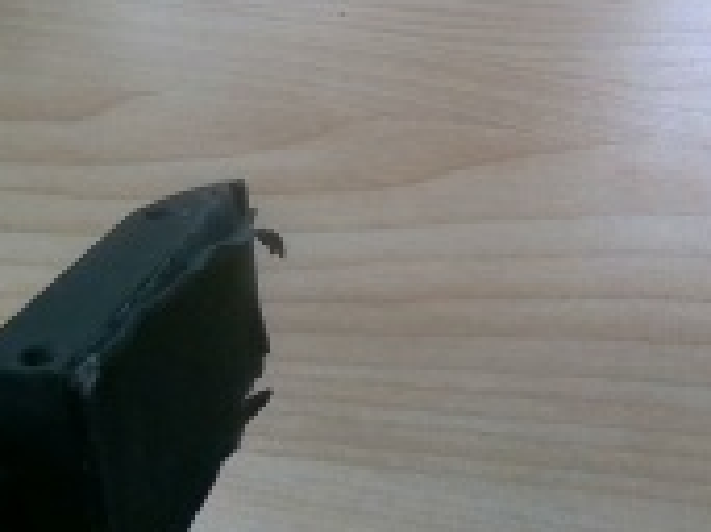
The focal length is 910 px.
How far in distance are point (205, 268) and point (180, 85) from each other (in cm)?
14.5

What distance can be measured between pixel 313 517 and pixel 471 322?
43 mm

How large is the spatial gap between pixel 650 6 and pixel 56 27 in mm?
154

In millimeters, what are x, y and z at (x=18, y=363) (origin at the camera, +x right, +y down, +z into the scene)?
(-23, 7, 69)

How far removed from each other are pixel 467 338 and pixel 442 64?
84 millimetres

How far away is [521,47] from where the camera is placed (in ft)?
0.715

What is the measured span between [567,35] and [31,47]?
133mm

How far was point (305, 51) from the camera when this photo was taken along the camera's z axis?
226 mm

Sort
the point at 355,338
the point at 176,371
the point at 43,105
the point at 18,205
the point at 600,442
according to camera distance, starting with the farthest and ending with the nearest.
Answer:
the point at 43,105 > the point at 18,205 > the point at 355,338 > the point at 600,442 > the point at 176,371

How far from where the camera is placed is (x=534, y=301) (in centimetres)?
16.3

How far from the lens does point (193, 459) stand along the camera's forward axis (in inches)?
3.34

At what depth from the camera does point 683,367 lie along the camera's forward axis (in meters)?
0.149

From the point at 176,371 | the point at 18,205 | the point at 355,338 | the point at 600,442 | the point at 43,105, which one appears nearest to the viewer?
the point at 176,371

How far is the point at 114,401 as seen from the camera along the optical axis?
7.1 cm

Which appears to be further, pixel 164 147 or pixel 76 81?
pixel 76 81

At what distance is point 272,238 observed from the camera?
18.0cm

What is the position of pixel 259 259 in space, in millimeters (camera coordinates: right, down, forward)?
(-17, -2, 178)

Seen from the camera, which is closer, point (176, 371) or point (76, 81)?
point (176, 371)

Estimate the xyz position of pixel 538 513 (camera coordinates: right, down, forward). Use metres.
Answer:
(0.027, 0.037, 0.135)

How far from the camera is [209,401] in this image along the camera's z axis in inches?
3.44

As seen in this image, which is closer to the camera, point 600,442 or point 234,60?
point 600,442

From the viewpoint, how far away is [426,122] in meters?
0.201
